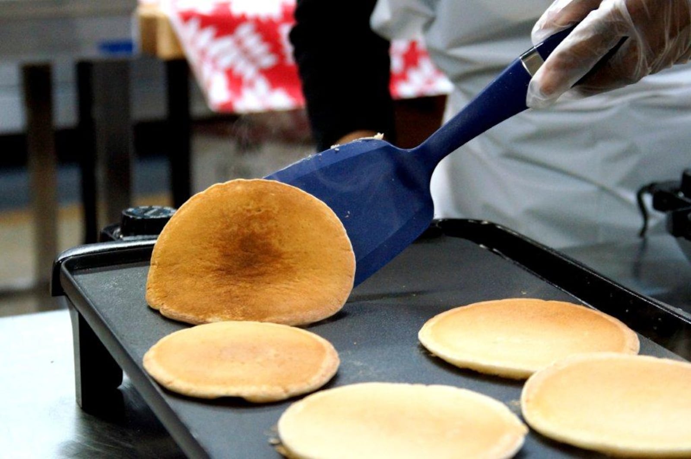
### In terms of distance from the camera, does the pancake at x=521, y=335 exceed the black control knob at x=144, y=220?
no

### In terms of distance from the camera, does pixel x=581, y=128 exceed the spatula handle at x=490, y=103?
yes

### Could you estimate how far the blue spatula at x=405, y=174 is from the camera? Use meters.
roughly 0.875 m

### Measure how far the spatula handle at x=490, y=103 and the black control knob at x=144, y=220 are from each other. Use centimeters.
roughly 24.9 cm

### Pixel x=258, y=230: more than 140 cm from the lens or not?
no

